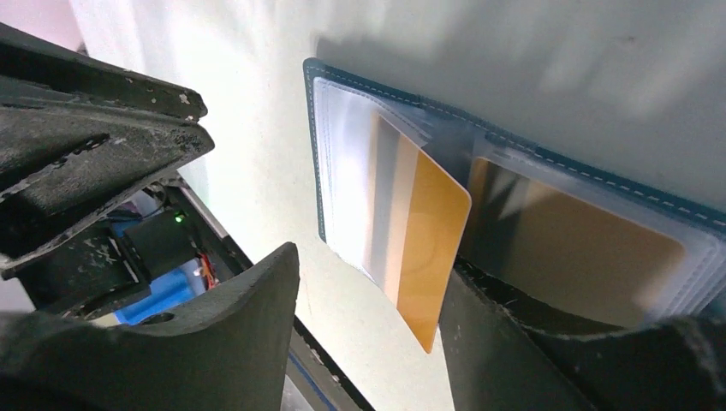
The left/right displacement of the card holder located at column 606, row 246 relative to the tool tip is 0.069m to the right.
